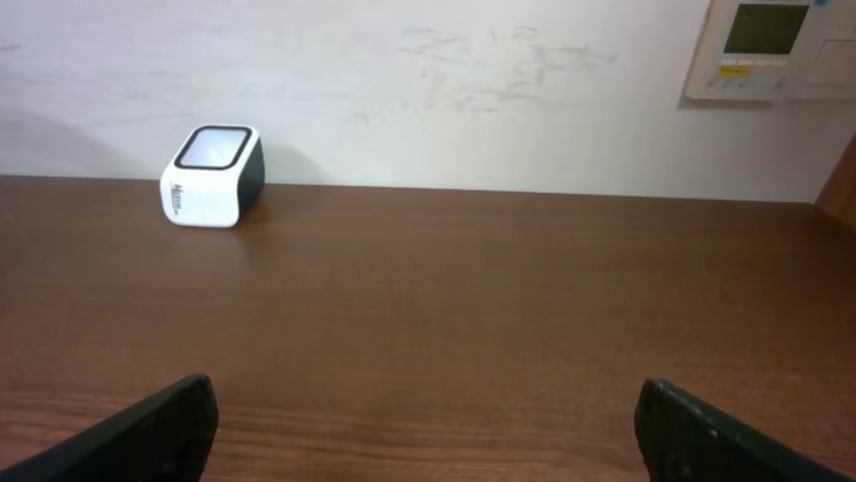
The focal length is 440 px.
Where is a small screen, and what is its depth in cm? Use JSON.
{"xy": [768, 48], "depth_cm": 53.3}
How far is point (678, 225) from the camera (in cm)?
55.4
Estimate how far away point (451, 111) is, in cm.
58.0
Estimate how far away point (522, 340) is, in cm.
35.8
